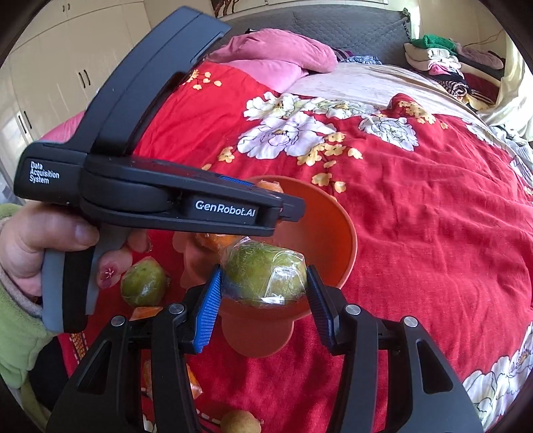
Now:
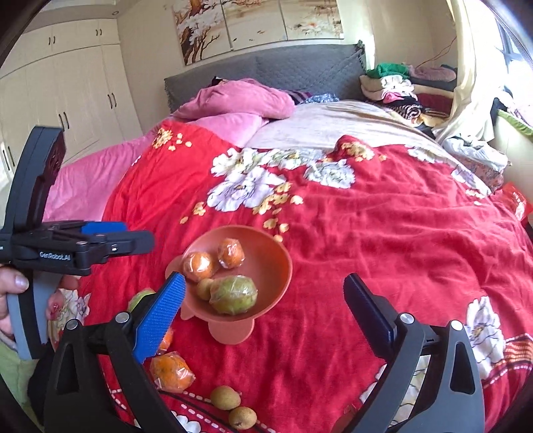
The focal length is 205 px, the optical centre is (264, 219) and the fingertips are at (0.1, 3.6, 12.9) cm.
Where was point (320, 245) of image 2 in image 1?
[389, 218]
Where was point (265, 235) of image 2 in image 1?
[319, 192]
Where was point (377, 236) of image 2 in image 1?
[454, 218]
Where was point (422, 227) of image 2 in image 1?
[496, 218]
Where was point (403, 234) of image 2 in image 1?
[479, 222]
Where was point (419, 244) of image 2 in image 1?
[495, 240]
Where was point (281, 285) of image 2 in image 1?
[341, 269]
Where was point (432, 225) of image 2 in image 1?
[503, 219]
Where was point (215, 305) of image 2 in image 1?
[238, 290]
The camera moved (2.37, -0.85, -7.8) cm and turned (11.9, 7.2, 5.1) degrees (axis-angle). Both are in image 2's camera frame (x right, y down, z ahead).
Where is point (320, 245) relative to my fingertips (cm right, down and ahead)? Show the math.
Same point in image 1: (389, 218)
Lens distortion: too large to triangulate
Depth by eye ≈ 25.3 cm
Right of the camera ≈ 7.3 cm
Down from the camera ≈ 3.4 cm
From the fingertips = (right, down, depth) - fingertips = (7.3, 3.4, 25.3) - (0.1, 3.6, 12.9) = (7.2, -0.2, 12.4) cm
Between the fingers? no
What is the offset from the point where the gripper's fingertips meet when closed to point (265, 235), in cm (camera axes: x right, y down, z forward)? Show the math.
Same point in image 1: (319, 192)
Lens distortion: small
Without the rotation = (319, 192) rotated by (-11.9, -7.2, -5.1) degrees = (291, 231)
Shift in x = 291 - 265 = 26 px
Pixels from centre = 291 - 264 = 27 px
Depth = (focal length × move right - pixels from centre × move ahead) / shift = (205 × 2.37 - 27 × (-7.8)) / 26 = (485.85 - (-210.6)) / 26 = 696.45 / 26 = 26.8 cm
Right of the camera = (x - centre x) × depth / focal length = (265 - 264) × 26.8 / 205 = 0.1 cm
Down from the camera = (y - centre y) × depth / focal length = (235 - 219) × 26.8 / 205 = 2.1 cm
From the fingertips = (right, down, depth) - fingertips = (0.1, 2.1, 26.8) - (0.1, 3.6, 12.9) = (0.0, -1.5, 13.9) cm
Between the fingers? no
